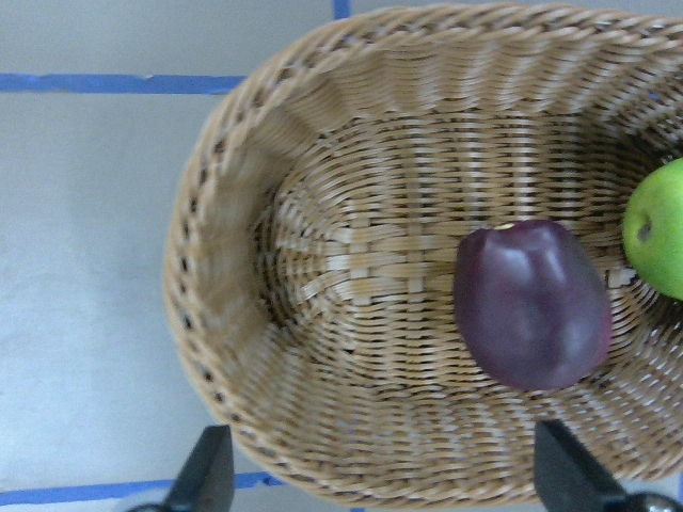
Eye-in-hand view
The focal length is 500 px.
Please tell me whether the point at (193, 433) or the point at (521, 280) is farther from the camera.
It would be the point at (193, 433).
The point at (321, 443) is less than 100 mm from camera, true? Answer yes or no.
no
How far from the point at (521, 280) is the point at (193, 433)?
That's roughly 209 mm.
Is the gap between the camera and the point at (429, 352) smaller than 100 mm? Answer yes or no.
no
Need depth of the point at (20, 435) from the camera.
About 287 mm.
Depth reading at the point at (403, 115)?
Approximately 284 mm.
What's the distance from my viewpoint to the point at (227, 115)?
That's 211 mm.
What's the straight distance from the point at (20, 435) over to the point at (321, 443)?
Looks like 180 mm.
